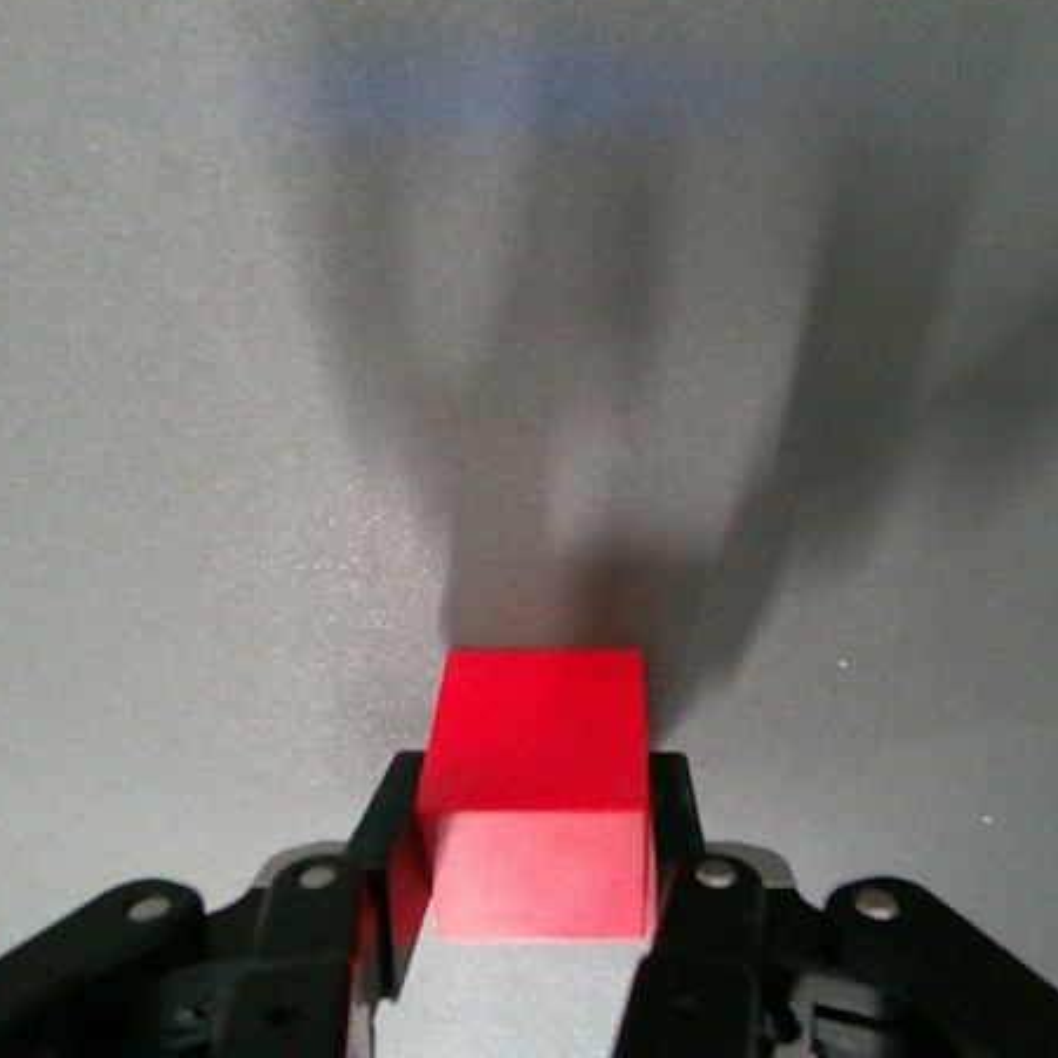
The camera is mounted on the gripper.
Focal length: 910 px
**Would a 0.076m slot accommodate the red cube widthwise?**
Yes

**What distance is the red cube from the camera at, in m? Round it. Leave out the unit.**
0.14

